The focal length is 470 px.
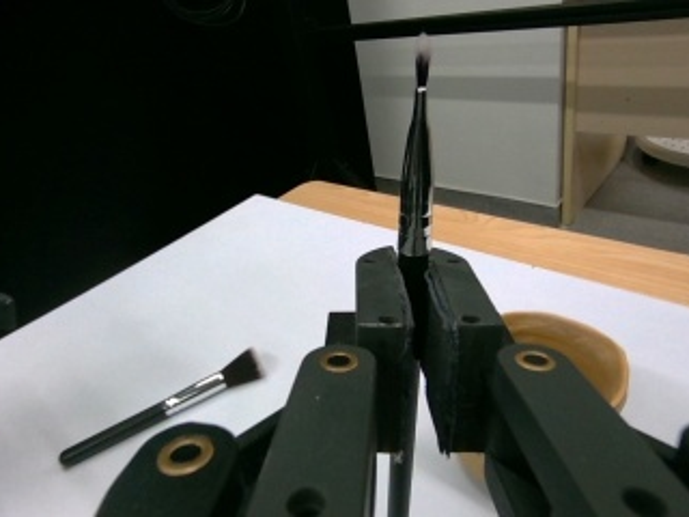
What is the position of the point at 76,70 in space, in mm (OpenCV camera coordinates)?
(-638, -450, 1141)

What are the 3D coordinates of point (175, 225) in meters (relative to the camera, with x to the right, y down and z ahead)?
(-0.499, -0.099, 1.413)

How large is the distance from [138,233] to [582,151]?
1.352 m

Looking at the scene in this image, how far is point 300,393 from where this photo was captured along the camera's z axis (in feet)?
0.208

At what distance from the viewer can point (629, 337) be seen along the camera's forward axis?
31.4 cm

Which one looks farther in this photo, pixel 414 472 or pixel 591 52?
pixel 591 52

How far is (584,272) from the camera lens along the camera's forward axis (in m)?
0.407

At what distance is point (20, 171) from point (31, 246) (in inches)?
6.97

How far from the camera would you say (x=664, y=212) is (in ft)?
4.791

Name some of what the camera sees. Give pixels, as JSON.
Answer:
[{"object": "cup", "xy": [569, 347]}, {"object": "thin brush", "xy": [414, 162]}]

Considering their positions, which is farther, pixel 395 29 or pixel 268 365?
pixel 395 29

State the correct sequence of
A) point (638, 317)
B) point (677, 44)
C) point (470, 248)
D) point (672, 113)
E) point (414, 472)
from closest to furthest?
point (414, 472) → point (638, 317) → point (470, 248) → point (677, 44) → point (672, 113)

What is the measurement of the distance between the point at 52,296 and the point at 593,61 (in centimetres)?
153.6

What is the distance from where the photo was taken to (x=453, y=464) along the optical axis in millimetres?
267

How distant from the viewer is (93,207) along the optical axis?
4.024 ft

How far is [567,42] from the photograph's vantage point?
1222 mm

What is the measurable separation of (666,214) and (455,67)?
822 mm

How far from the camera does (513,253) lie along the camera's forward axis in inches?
17.83
